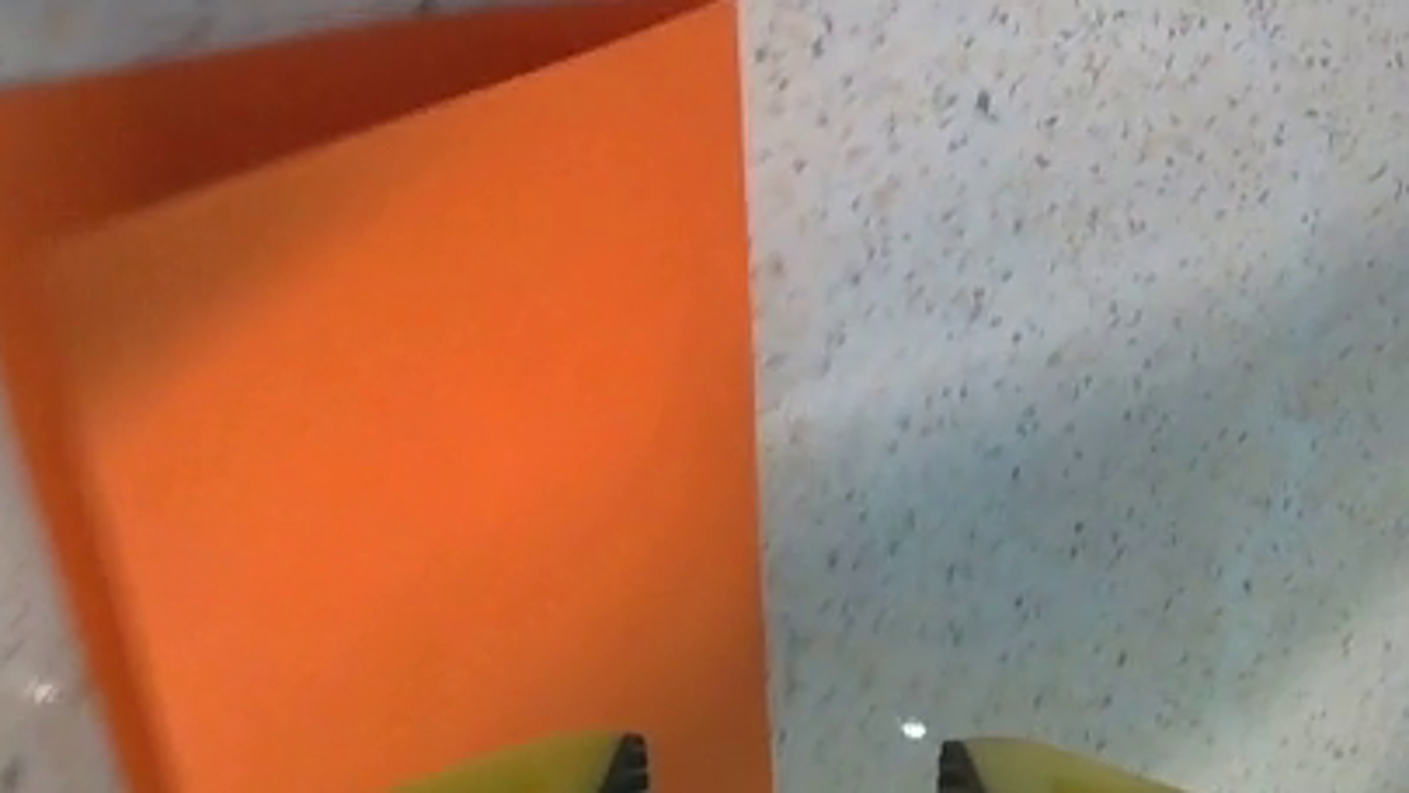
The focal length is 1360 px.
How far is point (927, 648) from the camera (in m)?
0.262
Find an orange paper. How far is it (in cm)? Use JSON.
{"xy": [370, 314], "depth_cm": 14.0}
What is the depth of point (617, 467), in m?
0.176
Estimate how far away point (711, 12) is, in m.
0.173
